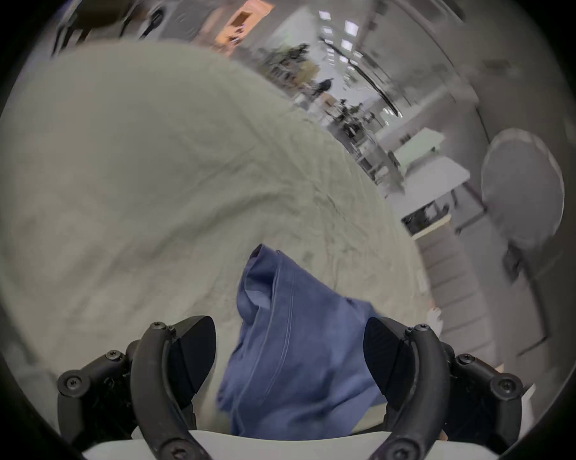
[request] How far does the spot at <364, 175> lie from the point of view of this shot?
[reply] 0.89 m
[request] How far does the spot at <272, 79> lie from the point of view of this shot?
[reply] 3.88 m
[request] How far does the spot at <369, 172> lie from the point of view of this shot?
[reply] 4.47 m
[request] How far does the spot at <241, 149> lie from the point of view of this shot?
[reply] 0.25 m
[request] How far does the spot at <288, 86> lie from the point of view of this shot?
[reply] 4.51 m
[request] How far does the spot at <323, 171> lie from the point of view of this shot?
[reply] 0.44 m
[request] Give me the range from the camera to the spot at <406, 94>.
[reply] 4.87 m
